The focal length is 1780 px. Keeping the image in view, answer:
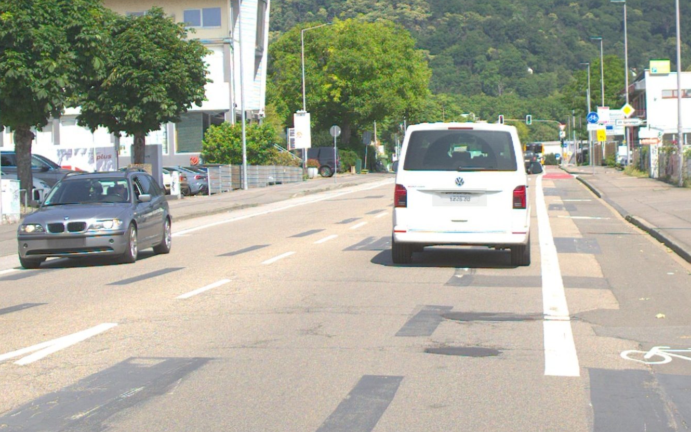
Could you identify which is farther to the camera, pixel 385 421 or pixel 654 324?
pixel 654 324

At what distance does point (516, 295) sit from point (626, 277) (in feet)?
10.8

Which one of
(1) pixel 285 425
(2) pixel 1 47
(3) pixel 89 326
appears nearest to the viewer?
(1) pixel 285 425

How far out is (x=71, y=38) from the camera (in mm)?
47026

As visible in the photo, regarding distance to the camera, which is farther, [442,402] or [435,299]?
[435,299]

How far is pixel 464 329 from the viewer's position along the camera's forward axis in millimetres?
15952

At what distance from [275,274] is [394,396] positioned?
1159cm

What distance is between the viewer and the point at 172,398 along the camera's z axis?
11255 millimetres

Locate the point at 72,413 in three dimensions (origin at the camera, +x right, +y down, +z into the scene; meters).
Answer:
(-1.64, 1.18, 10.69)

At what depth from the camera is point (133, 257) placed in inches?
1111

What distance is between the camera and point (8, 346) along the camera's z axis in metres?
14.4

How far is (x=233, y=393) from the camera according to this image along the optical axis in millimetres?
11690

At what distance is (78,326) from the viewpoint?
1607 centimetres

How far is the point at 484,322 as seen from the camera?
16.9 metres

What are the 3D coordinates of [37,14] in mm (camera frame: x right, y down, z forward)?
(-8009, -5206, 46127)

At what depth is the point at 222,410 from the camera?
10938mm

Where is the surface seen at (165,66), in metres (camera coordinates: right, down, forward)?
(-6.15, -5.07, 60.83)

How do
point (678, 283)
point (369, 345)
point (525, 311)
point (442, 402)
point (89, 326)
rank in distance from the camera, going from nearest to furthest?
point (442, 402)
point (369, 345)
point (89, 326)
point (525, 311)
point (678, 283)

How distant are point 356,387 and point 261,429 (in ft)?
5.74

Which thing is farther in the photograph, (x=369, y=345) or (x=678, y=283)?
(x=678, y=283)

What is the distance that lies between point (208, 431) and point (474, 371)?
333cm

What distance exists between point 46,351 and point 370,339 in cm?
281

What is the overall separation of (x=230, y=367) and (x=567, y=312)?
567 centimetres
